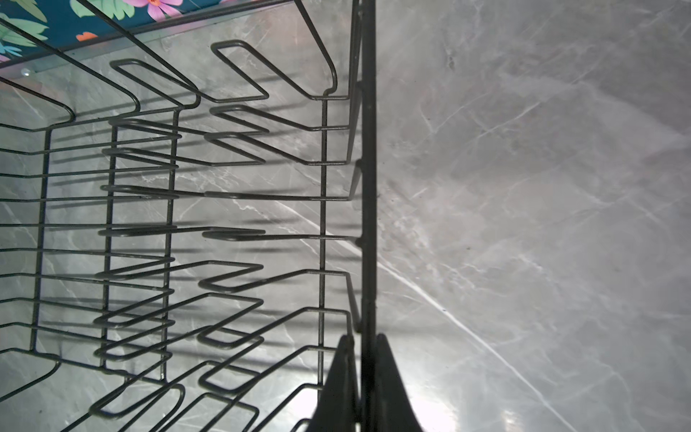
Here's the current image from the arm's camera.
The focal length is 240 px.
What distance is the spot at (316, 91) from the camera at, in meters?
0.22
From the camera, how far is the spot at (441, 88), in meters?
0.20
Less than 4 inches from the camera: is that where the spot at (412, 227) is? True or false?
False.
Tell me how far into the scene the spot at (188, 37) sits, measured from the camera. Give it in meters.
0.26
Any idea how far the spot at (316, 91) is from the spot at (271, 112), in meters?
0.05
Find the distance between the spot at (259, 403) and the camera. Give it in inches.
9
